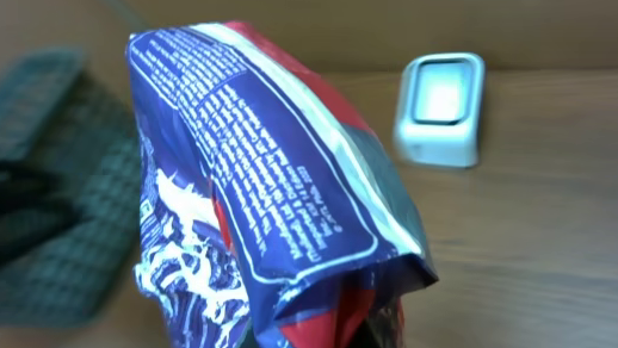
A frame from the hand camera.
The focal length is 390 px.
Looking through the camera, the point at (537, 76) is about 50.5 cm away.
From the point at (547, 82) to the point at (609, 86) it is 6.5 cm.
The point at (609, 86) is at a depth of 45.5 cm.
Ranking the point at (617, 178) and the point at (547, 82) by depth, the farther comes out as the point at (547, 82).
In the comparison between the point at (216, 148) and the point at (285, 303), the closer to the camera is the point at (285, 303).
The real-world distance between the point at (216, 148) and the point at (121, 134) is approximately 60.8 cm.
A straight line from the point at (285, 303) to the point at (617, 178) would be 47.6 cm long.
